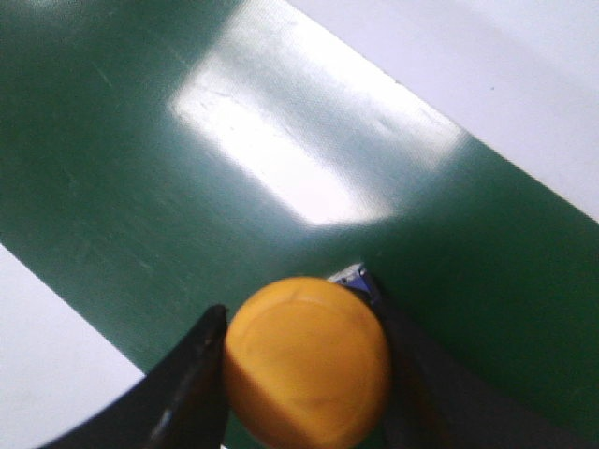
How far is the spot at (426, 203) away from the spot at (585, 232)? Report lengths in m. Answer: 0.055 metres
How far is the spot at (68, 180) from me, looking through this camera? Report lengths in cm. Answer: 19.0 centimetres
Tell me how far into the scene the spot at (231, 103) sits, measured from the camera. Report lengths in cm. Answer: 18.3 centimetres
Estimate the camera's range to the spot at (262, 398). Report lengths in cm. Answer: 8.9 centimetres
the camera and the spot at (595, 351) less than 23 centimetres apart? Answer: yes
